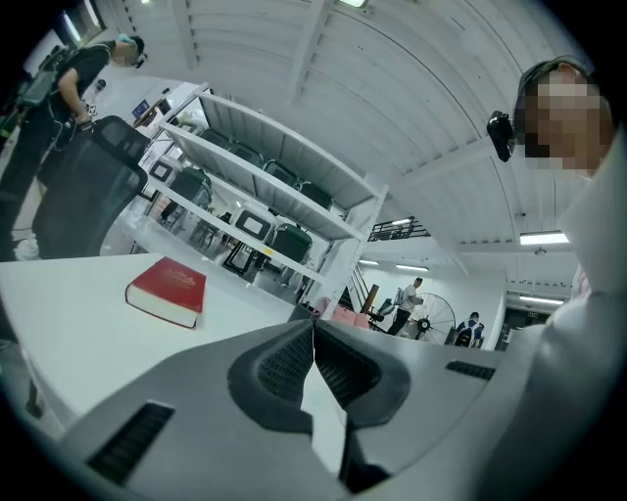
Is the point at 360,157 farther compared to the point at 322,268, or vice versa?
the point at 360,157

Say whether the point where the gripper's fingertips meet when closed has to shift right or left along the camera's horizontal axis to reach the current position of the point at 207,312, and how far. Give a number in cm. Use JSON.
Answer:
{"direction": "left", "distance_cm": 31.9}

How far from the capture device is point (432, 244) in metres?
3.16

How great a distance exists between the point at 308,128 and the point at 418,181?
1.77 metres

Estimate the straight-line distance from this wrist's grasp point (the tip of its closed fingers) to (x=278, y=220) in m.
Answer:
1.11

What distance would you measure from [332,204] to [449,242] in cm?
270.7

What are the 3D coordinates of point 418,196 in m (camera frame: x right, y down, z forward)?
(1.774, -0.860, 2.105)

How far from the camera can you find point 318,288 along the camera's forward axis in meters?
1.52

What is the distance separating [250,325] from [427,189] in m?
2.78

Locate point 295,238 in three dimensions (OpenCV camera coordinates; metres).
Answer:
(-0.133, -0.069, 1.118)

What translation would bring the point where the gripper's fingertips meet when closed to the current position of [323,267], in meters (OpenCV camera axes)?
(0.114, 0.174, 1.533)

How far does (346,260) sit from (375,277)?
4.84 metres

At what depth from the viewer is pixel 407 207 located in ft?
7.10

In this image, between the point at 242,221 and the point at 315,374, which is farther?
the point at 242,221

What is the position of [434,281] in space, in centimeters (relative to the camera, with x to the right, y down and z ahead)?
(361.7, 101.5, 363.4)

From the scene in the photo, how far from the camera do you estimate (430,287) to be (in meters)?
3.66

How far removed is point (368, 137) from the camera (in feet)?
5.57

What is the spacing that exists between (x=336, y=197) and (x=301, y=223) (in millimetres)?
497

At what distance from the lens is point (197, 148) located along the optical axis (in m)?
0.86

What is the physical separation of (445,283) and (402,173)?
3463 millimetres

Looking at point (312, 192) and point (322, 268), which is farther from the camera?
point (322, 268)

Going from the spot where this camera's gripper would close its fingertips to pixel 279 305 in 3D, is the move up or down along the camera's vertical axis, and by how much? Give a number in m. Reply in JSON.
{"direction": "down", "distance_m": 0.503}

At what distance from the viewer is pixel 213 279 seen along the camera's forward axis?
0.98 meters

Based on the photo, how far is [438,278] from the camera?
11.661ft

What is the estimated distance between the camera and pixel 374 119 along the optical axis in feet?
4.64

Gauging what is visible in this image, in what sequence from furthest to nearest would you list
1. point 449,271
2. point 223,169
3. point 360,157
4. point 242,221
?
point 449,271 > point 360,157 > point 223,169 > point 242,221

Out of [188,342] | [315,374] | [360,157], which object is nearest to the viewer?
[188,342]
